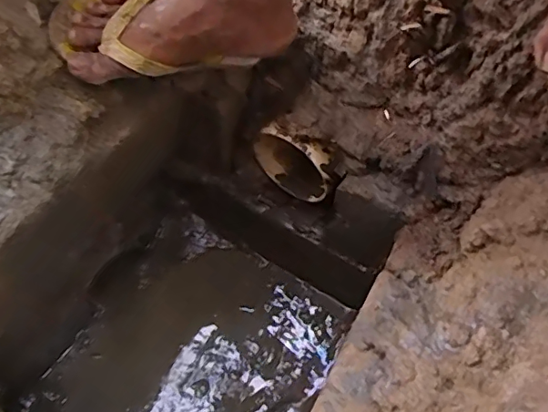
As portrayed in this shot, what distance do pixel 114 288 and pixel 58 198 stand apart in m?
0.332

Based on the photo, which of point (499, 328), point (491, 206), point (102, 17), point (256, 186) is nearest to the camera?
point (499, 328)

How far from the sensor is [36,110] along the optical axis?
1.620ft

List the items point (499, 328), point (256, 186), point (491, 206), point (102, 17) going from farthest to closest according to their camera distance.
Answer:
point (256, 186) → point (102, 17) → point (491, 206) → point (499, 328)

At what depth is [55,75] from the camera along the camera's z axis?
0.500m

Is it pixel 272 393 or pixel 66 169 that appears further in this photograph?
pixel 272 393

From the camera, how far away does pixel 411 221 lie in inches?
20.80

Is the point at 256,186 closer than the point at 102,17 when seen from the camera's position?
No

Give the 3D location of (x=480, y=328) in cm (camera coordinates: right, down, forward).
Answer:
(15.1, 9.0, 37.7)

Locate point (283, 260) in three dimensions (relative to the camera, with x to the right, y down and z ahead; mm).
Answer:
(15, 86, 816)

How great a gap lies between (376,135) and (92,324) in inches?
20.57

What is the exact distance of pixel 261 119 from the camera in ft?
2.023

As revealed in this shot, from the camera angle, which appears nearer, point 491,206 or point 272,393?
point 491,206

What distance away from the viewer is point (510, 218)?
1.433ft

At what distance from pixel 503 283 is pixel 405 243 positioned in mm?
129

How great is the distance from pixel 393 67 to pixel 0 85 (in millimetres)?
379

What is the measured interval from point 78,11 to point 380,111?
0.321m

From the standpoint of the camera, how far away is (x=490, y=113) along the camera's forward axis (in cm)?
48.6

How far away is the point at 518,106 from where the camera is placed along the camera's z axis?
0.476m

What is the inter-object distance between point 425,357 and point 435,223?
158mm

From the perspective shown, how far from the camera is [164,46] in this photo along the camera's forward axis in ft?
1.640

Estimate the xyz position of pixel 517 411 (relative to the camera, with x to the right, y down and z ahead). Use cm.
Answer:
(13.1, 11.1, 27.7)

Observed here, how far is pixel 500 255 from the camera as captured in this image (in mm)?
420
